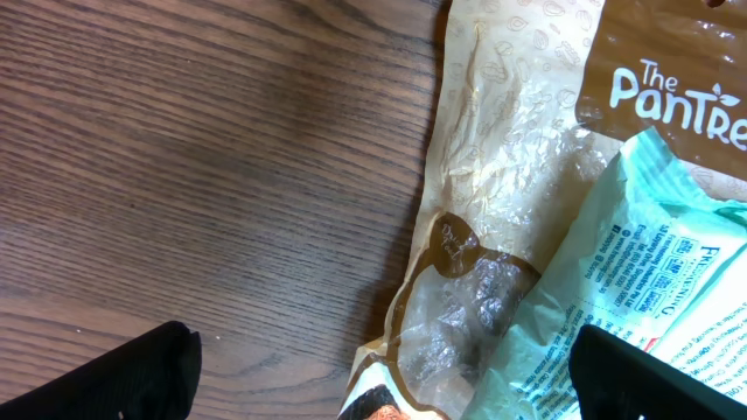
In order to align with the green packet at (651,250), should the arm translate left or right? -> Right.
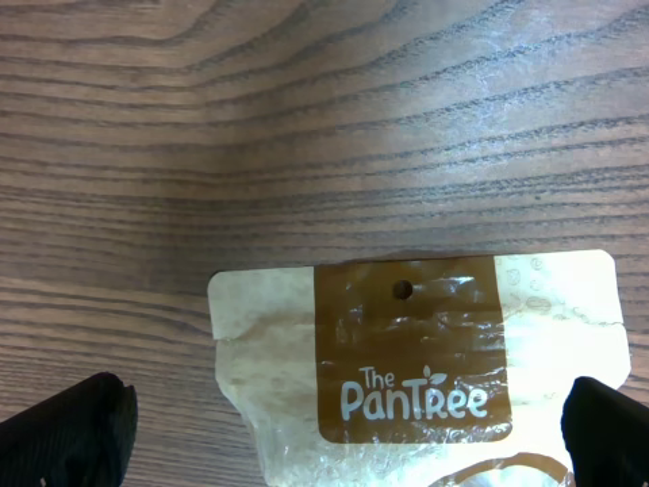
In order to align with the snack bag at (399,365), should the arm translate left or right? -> Right.
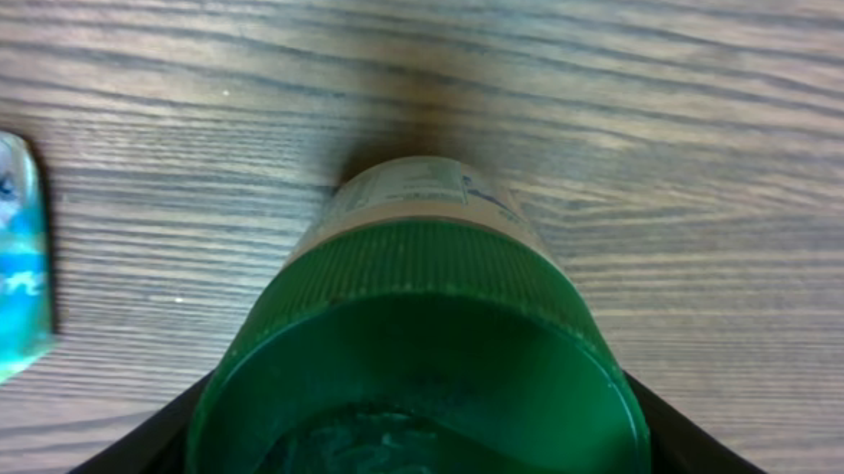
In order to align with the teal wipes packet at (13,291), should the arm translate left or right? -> Left.
